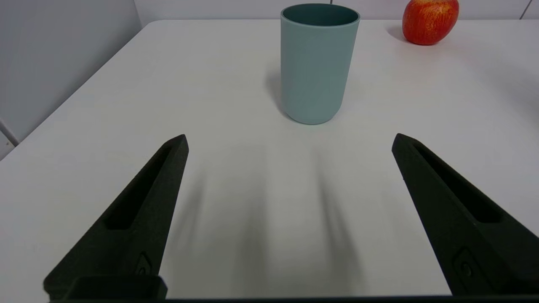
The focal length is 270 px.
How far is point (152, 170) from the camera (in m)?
0.10
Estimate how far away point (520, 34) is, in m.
0.50
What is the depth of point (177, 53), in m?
0.44
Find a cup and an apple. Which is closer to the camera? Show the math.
Cup: pixel (319, 62), depth: about 24.0 cm
Apple: pixel (430, 20), depth: about 42.5 cm
Depths: 24.0 < 42.5
Closer to the camera: cup
